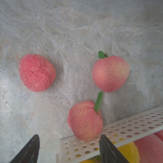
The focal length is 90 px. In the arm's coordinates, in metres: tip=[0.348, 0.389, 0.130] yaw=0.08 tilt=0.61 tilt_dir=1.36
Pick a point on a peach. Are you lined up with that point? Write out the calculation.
Peach: pixel (85, 121)
Going straight down, the gripper lands at: (59, 116)
Gap right in the image ~ 0.036 m
Gap up in the image ~ 0.002 m
Image right, in the arm's axes = (cos(yaw), sin(yaw)) = (cos(0.08), sin(0.08)) = (0.997, 0.080)
Image up, in the arm's axes = (-sin(yaw), cos(yaw)) = (-0.080, 0.997)
Move = gap right * image right + gap up * image up = 0.036 * (0.997, 0.080) + 0.002 * (-0.080, 0.997) = (0.036, 0.005) m
New position = tip + move = (0.348, 0.389) + (0.036, 0.005) = (0.384, 0.394) m
Length of the move = sqrt(0.036**2 + 0.005**2) = 0.036 m
Lined up (within 0.02 m)? 0.036 >= 0.02, so no
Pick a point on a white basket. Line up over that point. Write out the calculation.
White basket: pixel (140, 123)
Going straight down, the gripper lands at: (59, 116)
Gap right in the image ~ 0.148 m
Gap up in the image ~ -0.005 m
Image right, in the arm's axes = (cos(yaw), sin(yaw)) = (cos(0.08), sin(0.08)) = (0.997, 0.080)
Image up, in the arm's axes = (-sin(yaw), cos(yaw)) = (-0.080, 0.997)
Move = gap right * image right + gap up * image up = 0.148 * (0.997, 0.080) + (-0.005) * (-0.080, 0.997) = (0.148, 0.007) m
New position = tip + move = (0.348, 0.389) + (0.148, 0.007) = (0.496, 0.396) m
Length of the move = sqrt(0.148**2 + 0.007**2) = 0.148 m
Already lined up (within 0.02 m)? 0.148 >= 0.02, so no
